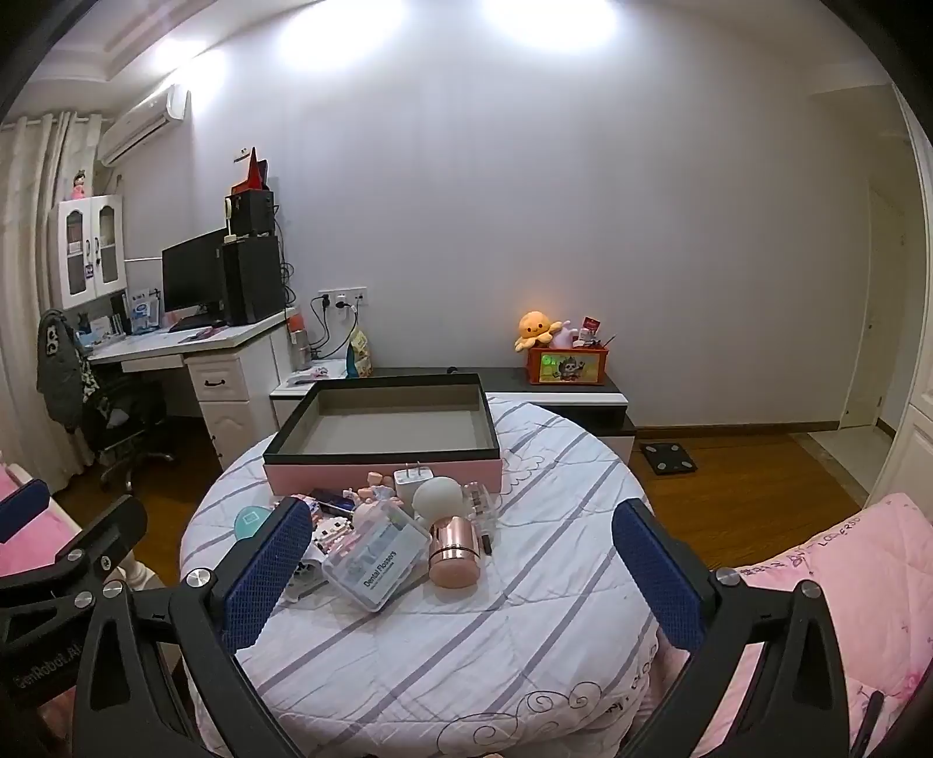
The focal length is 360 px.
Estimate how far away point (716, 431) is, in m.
1.749
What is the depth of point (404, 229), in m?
1.448
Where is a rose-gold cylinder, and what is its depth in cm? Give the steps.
Position in the image: (455, 546)
Endpoints: (430, 552), (479, 552)
Size in the image = 479 − 430 = 49 px
True size ≈ 4.1 cm
Depth = focal length × true size ÷ size in the image = 360 × 4.1 ÷ 49 = 30.1 cm
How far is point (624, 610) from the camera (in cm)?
24.3
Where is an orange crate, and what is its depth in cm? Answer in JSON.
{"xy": [578, 364], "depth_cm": 143.7}
